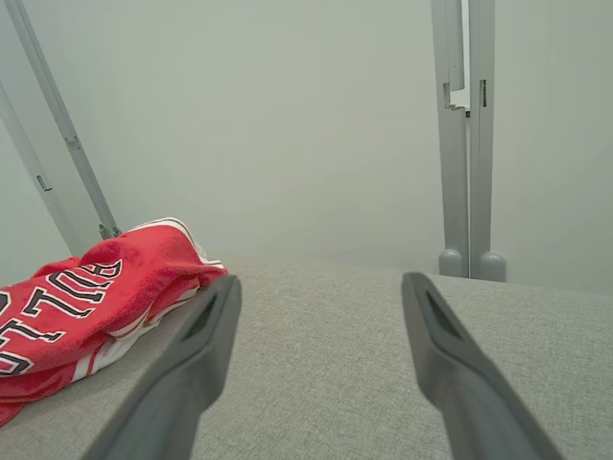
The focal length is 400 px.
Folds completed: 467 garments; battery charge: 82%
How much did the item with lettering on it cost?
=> Can't tell from the photo
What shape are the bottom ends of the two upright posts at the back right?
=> Rounded
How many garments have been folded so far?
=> So far, 467 garments have been folded.
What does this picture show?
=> A crumpled red jersey with black and white lettering lies on a grey surface in front of pale panels, with two dark gripper fingers in the foreground.
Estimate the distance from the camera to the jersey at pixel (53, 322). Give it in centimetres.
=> Roughly 32.6 cm.
